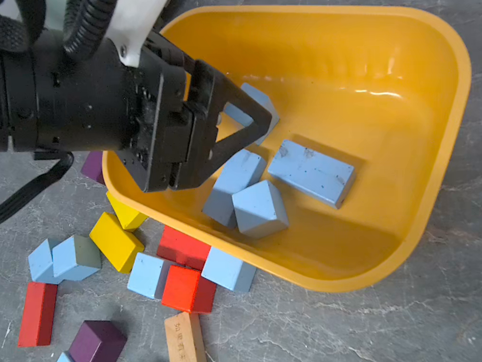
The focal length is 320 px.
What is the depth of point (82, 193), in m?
0.369
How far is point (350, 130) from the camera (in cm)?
24.9
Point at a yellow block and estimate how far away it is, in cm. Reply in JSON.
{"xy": [120, 246], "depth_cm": 30.5}
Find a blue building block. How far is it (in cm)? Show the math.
Location: (302, 168)
Opposite edges: (276, 153), (349, 189)
Size in pixels = sqrt((349 - 276)**2 + (189 - 153)**2) = 81 px
Actual size ~ 6.1 cm
Depth = focal length * actual size / size in pixels = 320 * 6.1 / 81 = 24.1 cm
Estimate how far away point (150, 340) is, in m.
0.279
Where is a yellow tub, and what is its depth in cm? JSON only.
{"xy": [363, 74], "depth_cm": 24.2}
